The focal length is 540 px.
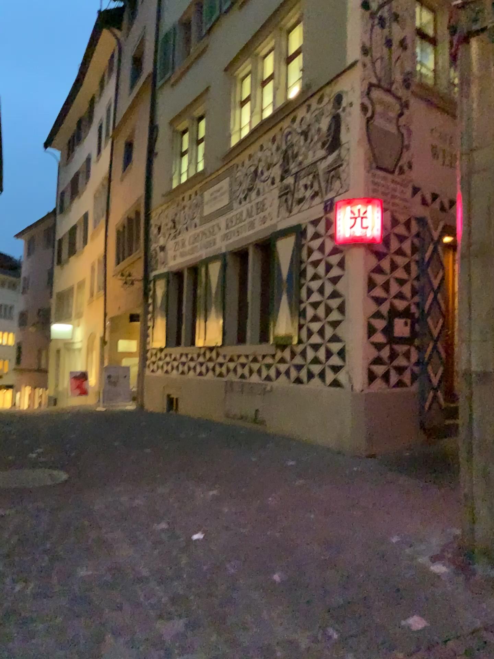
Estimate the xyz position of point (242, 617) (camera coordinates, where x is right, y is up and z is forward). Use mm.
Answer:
(-19, -1386, 2557)

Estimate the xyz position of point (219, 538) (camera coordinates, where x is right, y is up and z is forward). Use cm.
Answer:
(-18, -139, 350)

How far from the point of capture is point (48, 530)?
351cm

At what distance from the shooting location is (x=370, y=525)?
12.3ft

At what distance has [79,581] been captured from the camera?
283 cm

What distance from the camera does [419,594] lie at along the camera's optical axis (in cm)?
281

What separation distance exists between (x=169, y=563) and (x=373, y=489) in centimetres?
205

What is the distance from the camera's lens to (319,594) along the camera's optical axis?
110 inches

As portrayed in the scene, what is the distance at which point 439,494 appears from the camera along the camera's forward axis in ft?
14.2

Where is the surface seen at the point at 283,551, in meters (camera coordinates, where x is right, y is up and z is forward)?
(0.23, -1.39, 3.32)

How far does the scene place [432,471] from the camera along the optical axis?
4.95 meters

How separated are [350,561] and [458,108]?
289cm

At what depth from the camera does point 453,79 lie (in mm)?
3518

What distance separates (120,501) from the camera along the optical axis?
4129mm
